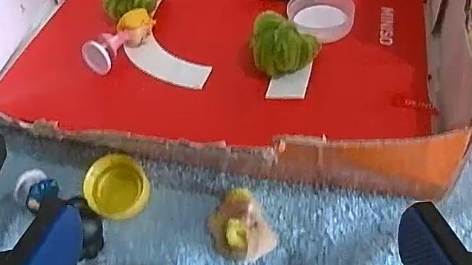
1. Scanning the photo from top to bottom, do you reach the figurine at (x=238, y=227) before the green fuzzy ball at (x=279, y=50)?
no
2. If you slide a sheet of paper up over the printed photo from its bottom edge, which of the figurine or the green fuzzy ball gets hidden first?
the figurine
